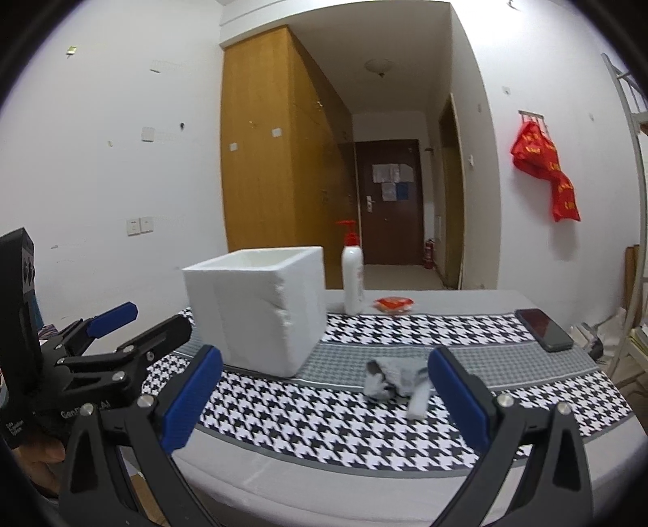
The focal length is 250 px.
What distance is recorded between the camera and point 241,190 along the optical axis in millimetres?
1631

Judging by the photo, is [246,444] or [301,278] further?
[301,278]

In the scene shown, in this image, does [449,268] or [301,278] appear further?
[449,268]

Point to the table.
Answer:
[405, 493]

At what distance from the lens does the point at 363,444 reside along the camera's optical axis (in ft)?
0.69

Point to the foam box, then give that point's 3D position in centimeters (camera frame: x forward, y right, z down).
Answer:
(260, 311), at (31.0, -8.2, 4.6)

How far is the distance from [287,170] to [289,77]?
0.74 metres

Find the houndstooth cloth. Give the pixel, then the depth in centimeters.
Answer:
(307, 409), 27.1 centimeters

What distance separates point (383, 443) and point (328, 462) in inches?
2.36

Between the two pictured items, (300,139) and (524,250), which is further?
(300,139)

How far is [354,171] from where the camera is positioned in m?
3.62

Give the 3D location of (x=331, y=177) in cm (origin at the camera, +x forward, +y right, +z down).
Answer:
(238.8, 7.7, -99.8)

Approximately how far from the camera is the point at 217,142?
154.6 cm

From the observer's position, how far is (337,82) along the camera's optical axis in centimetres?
234.6

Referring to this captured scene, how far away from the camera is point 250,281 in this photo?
0.30 meters

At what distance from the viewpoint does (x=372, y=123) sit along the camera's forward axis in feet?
11.29

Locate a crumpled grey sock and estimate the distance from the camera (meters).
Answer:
(394, 378), 0.269 meters

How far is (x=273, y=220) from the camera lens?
162.3cm

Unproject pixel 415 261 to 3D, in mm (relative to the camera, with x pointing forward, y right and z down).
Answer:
(3850, 1487, -234)

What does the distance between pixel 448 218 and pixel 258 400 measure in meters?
2.83

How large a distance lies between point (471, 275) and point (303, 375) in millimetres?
1854
